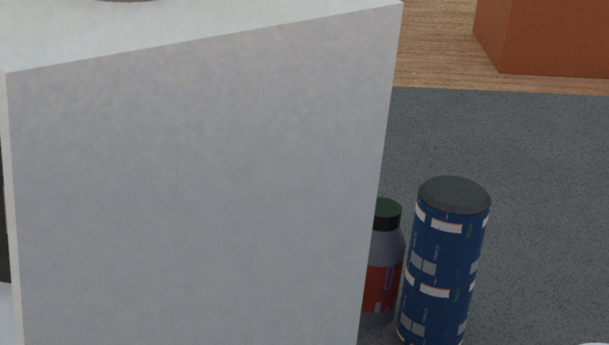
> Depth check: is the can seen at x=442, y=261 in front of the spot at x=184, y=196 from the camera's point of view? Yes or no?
No
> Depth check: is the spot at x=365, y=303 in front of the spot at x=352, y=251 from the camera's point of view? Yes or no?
No
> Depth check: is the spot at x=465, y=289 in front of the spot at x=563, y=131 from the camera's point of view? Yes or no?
Yes
